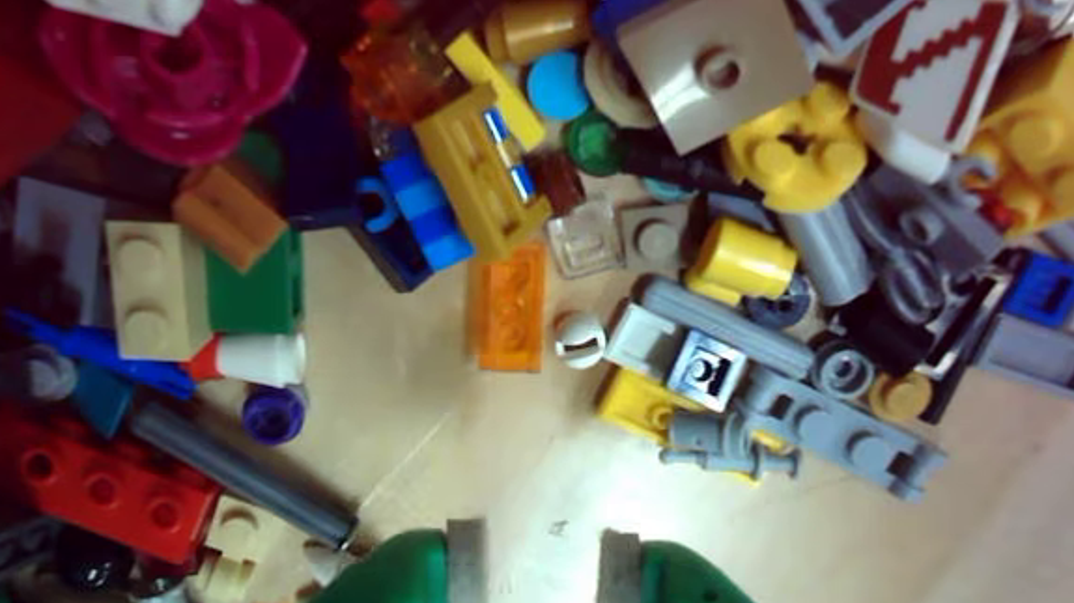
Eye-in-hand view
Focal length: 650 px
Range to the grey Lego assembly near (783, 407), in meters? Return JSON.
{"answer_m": 0.103}

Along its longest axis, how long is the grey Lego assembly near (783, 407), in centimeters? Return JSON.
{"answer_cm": 3.2}

